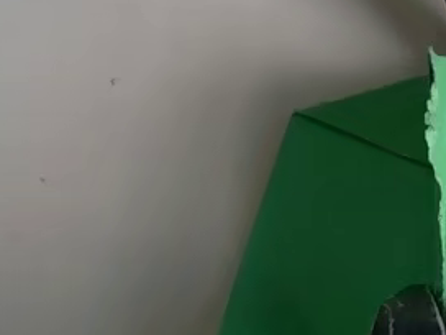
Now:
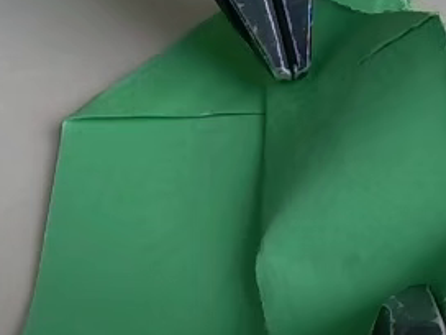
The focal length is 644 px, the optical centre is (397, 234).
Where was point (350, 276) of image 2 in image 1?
out of view
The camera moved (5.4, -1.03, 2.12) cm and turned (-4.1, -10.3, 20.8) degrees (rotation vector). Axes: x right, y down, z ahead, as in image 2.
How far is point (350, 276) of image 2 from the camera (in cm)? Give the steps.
In image 1: out of view, so can't triangulate
Estimated depth ≈ 10.4 cm
